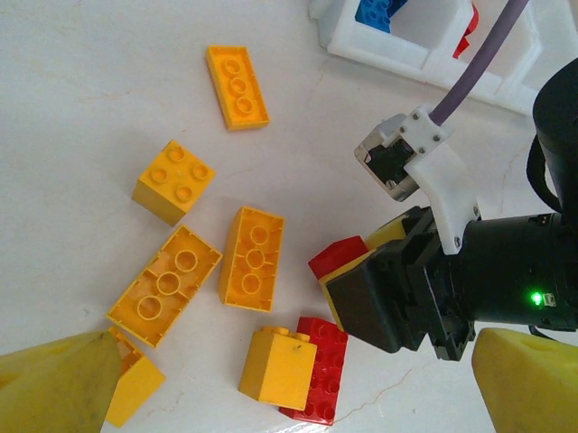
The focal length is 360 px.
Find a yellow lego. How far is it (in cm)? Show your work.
Pixel: (233, 77)
Edge pixels: (224, 46), (250, 128)
Size in pixels = sqrt((250 - 224)**2 + (128 - 46)**2) = 86 px
Real size ~ 6.6 cm
Depth = focal length * real size / size in pixels = 360 * 6.6 / 86 = 27.6 cm
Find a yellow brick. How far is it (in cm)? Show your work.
Pixel: (277, 370)
Edge pixels: (247, 359), (310, 373)
Size in pixels = sqrt((310 - 247)**2 + (373 - 359)**2) = 65 px
Real size ~ 4.1 cm
Depth = focal length * real size / size in pixels = 360 * 4.1 / 65 = 22.7 cm
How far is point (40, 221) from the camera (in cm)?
19.4
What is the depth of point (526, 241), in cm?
16.7
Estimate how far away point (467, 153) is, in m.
0.407
